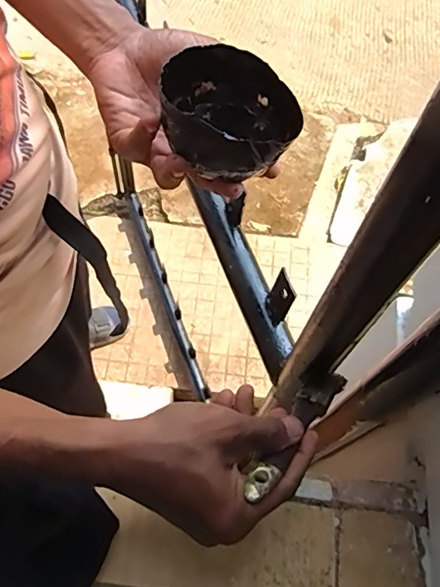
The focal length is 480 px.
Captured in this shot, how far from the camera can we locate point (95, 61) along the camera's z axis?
35.7 cm

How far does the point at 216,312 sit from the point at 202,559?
1042 millimetres

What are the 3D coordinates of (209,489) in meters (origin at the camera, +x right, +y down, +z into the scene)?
(-0.006, 0.106, 0.257)

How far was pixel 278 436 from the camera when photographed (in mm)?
293

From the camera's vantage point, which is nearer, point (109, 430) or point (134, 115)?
point (109, 430)

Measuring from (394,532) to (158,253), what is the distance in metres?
1.135

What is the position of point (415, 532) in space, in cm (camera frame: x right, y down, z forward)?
(14.6, 17.8, 35.4)

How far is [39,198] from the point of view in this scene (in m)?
0.378

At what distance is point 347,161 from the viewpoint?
164.3 centimetres

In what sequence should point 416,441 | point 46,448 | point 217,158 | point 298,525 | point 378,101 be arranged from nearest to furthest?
1. point 46,448
2. point 217,158
3. point 298,525
4. point 416,441
5. point 378,101

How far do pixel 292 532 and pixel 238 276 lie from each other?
0.274 metres

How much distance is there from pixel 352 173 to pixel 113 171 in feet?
2.501

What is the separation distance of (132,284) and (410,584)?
3.720 feet

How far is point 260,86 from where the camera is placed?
13.04 inches

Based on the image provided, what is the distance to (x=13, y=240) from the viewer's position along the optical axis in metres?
0.368

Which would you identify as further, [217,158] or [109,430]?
[217,158]

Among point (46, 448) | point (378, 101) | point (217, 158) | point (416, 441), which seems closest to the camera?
point (46, 448)

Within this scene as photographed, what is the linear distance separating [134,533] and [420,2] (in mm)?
2379

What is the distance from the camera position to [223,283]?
1.424 metres

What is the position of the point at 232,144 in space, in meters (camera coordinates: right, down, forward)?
(0.008, -0.088, 0.288)

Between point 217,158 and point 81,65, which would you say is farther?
point 81,65

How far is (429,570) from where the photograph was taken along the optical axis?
1.108ft

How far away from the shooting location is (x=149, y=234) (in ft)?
4.676
